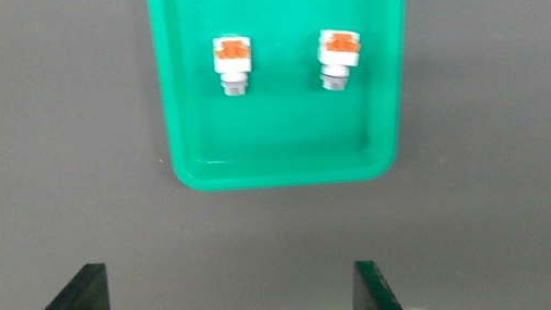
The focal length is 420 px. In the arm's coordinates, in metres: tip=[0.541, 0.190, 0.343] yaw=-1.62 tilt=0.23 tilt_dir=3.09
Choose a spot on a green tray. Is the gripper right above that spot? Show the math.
Green tray: pixel (277, 171)
Where the gripper would land: (249, 89)
Error right in the picture ≈ 0.032 m
Error up in the picture ≈ -0.098 m
Picture right, in the arm's axes = (cos(yaw), sin(yaw)) = (cos(-1.62), sin(-1.62)) = (-0.049, -0.999)
Picture up, in the arm's axes = (-sin(yaw), cos(yaw)) = (0.999, -0.049)
Move = error right × picture right + error up × picture up = 0.032 × (-0.049, -0.999) + (-0.098) × (0.999, -0.049) = (-0.099, -0.027) m
New position = tip + move = (0.541, 0.190) + (-0.099, -0.027) = (0.442, 0.163) m
Distance to move = √((-0.099)² + (-0.027)²) = 0.103 m
Lined up (within 0.02 m)? 0.103 ≥ 0.02, so no
